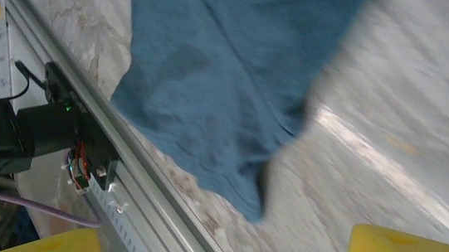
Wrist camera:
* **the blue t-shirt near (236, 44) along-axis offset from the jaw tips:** 0.118 m
